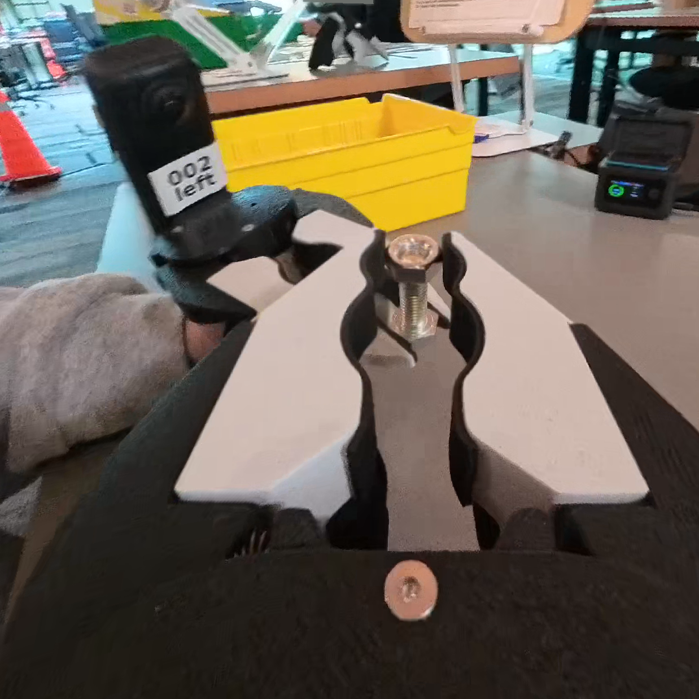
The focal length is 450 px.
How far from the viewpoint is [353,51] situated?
0.828 meters

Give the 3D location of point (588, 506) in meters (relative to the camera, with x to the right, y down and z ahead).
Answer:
(0.033, 0.021, 0.063)

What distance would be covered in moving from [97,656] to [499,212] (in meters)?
0.495

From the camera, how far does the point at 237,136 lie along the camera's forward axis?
53.0 cm

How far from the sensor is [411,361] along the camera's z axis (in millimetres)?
161

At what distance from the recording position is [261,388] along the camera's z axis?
0.086m

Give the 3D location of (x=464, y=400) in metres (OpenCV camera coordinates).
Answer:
(0.021, 0.008, 0.078)

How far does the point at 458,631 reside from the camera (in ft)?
0.168

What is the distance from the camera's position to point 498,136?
678 mm

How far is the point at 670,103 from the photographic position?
1.899m

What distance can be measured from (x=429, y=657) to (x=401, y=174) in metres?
0.426

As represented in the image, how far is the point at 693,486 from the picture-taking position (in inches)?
2.43

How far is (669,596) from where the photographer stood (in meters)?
0.050

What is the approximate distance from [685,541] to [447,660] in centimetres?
3.4

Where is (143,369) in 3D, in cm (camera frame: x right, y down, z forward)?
(-11.8, 0.7, 29.7)
